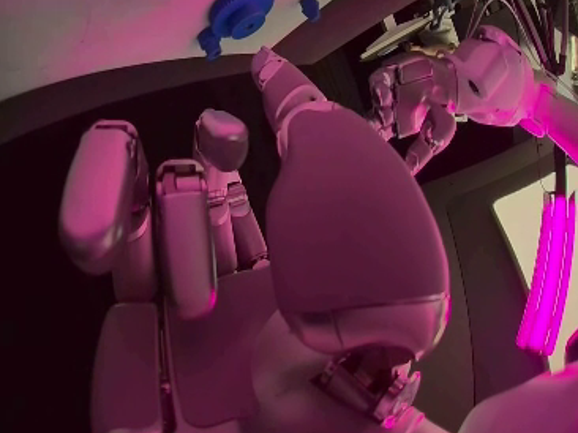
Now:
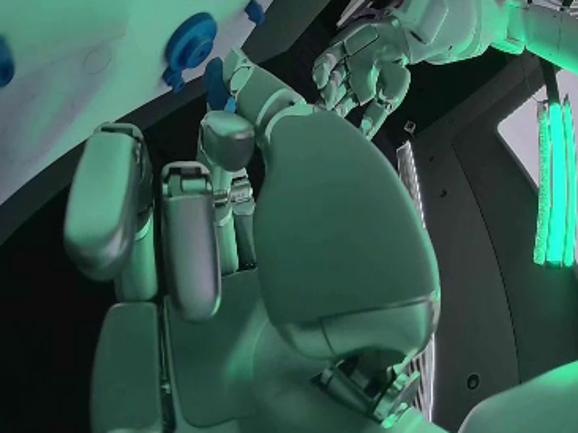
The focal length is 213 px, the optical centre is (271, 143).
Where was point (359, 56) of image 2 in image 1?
[410, 87]
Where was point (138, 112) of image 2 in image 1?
[161, 67]
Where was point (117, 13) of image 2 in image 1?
out of view
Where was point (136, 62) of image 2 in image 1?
[177, 4]
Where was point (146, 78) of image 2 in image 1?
[180, 29]
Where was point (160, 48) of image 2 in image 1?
[207, 0]
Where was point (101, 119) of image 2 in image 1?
[118, 57]
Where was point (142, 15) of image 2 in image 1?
out of view
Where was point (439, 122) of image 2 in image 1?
[439, 183]
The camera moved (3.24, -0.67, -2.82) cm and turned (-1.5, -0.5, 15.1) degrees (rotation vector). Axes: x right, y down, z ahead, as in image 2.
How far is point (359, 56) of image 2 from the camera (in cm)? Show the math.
In image 1: (410, 87)
Lens distortion: too large to triangulate
Depth by eye ≈ 22.4 cm
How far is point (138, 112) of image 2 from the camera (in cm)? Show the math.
In image 1: (161, 67)
Lens distortion: too large to triangulate
Depth by eye ≈ 23.6 cm
